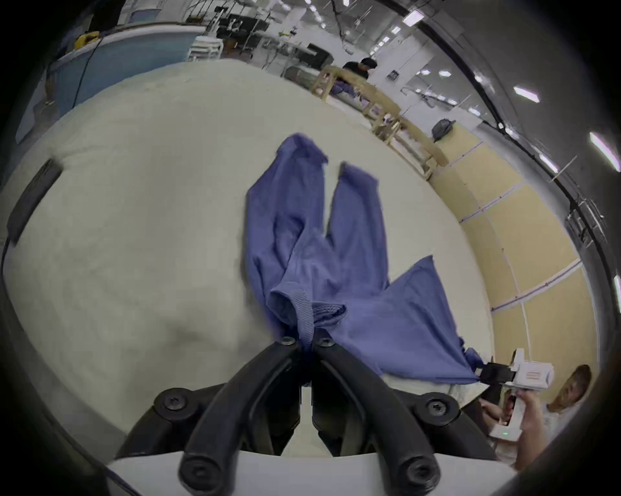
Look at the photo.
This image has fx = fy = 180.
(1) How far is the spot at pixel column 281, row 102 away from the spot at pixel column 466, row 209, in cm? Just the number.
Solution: 208.5
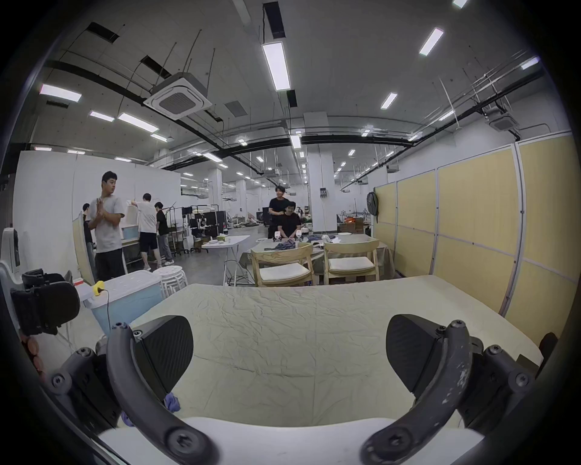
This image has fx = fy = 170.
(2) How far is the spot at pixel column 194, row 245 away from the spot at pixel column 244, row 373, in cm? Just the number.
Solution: 536.9
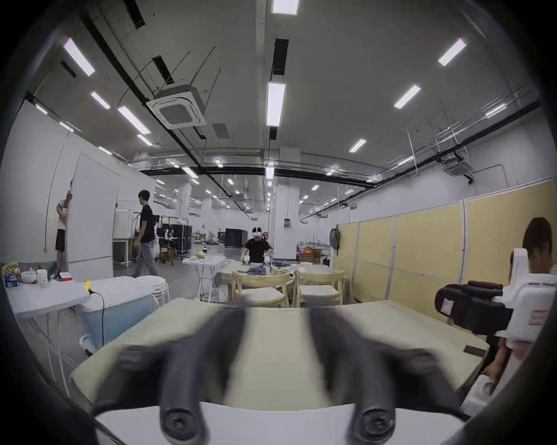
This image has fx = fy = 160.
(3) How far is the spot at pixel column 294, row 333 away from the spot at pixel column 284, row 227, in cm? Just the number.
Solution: 634.0
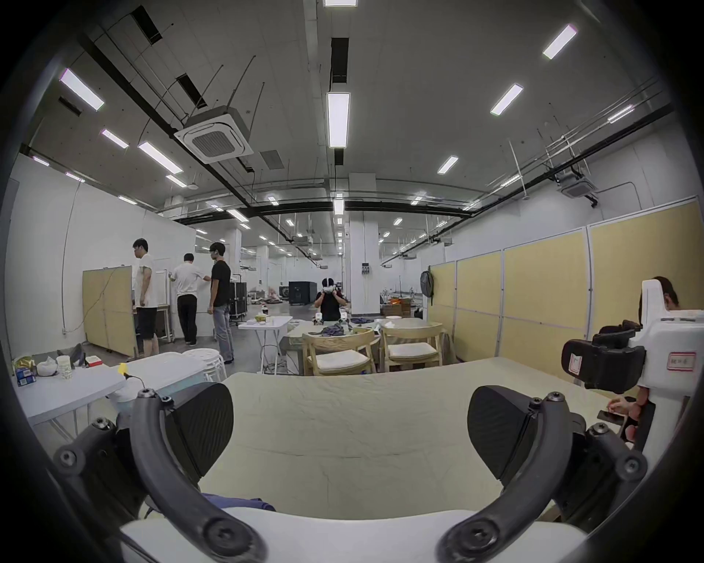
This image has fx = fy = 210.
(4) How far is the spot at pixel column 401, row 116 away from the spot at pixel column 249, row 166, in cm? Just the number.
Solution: 519.4
